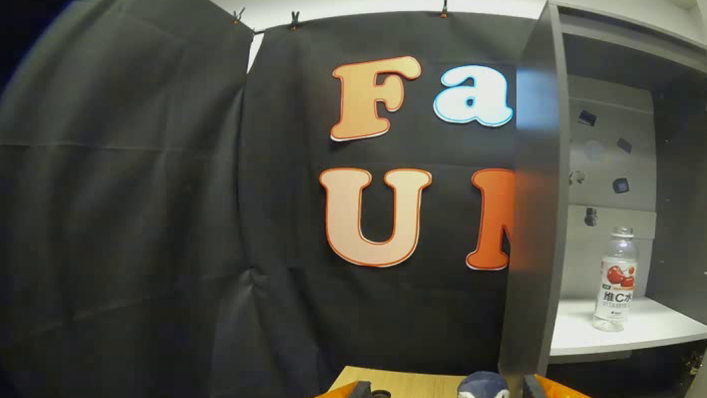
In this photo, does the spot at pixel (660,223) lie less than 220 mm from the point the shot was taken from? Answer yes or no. No.
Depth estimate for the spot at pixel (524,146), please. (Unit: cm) 59.1 cm.
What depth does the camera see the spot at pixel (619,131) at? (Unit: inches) 22.3 in.
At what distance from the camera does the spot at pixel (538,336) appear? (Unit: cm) 37.4 cm.
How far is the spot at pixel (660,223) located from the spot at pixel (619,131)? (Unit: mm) 278 mm.
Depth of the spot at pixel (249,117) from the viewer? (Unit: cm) 103.3 cm.
